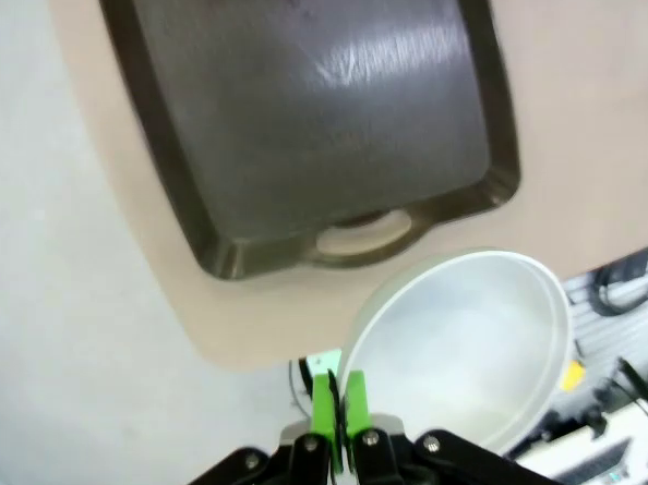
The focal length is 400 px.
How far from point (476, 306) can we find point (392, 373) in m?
0.049

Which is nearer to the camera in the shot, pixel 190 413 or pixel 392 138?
pixel 392 138

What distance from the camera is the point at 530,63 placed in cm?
31.0

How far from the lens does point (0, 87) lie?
0.297 meters

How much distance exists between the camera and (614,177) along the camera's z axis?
1.249 feet

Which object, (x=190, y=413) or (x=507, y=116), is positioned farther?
(x=190, y=413)

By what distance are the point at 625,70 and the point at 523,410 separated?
0.393 metres

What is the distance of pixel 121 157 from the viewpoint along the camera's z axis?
0.995 ft

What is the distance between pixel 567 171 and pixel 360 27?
0.269 metres

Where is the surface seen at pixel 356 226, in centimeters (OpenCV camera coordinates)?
(2.9, -1.5, 35.5)

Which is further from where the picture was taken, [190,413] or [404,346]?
[190,413]

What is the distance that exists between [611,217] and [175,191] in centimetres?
49.5

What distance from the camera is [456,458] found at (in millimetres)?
86

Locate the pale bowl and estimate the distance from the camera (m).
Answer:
(466, 348), 0.179 m

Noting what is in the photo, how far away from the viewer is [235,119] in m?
0.293

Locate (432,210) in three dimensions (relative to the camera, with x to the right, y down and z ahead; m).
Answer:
(0.095, -0.028, 0.337)

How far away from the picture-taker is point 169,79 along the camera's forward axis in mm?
273

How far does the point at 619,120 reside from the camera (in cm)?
34.7
